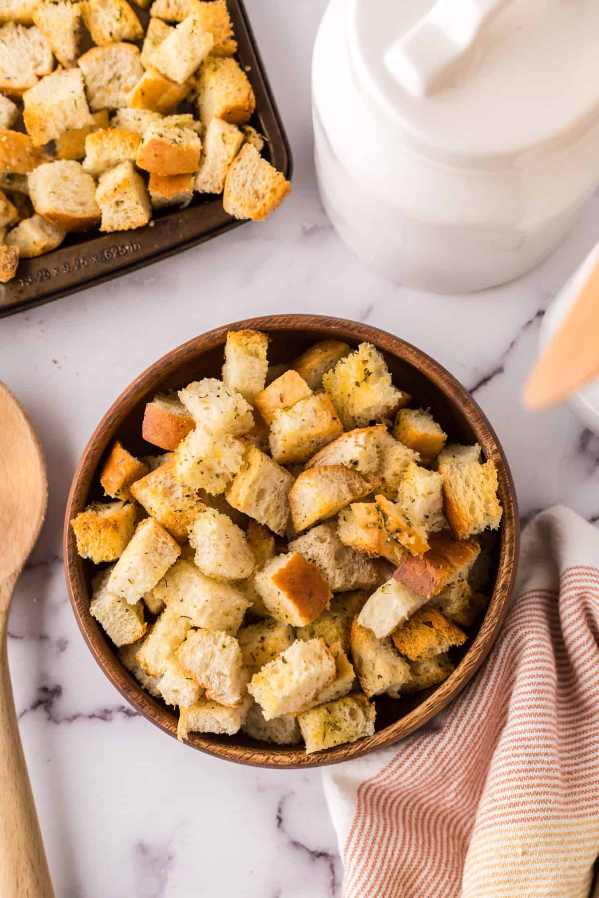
the wooden bowl - width (millimetres) ... 173
width across the crouton seen at (144,561) (millimetres) ... 18
true distance the toasted bread cube seen at (293,678) to the wooden bowl seen at (279,351) (millimetres) ... 134
the toasted bread cube seen at (293,678) distance from lens (millimetres) ... 464
